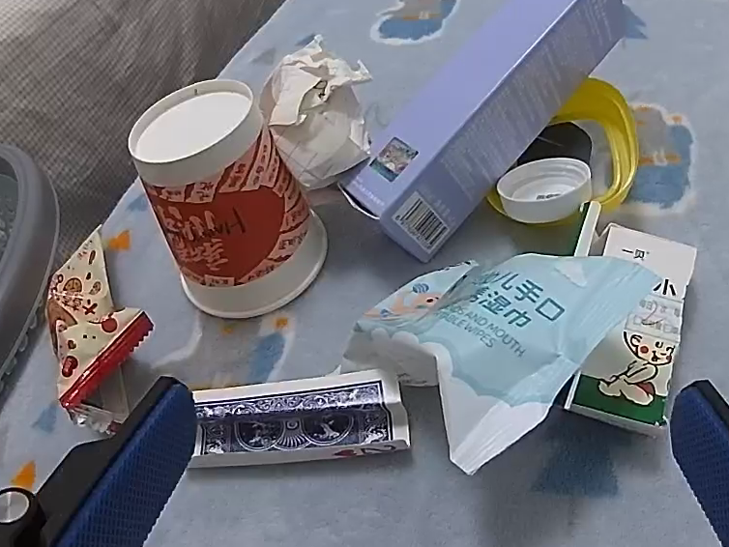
Comparing the white cap at pixel (541, 190) with the upturned red paper cup, the longer one in reality is the upturned red paper cup.
The vertical direction in the picture that takes the small carton at pixel (638, 345) to the upturned red paper cup is up.
Compared with the small carton at pixel (638, 345), the purple box at pixel (503, 103) sits to the left in the photo.
For the playing-card box at pixel (300, 422) to get to the small carton at pixel (638, 345), it must be dragged across the image to the right.
To reach the horizontal middle of the picture, the white cap at pixel (541, 190) must slide left.
For the upturned red paper cup to be centred across the width of the image, it must move to the right.
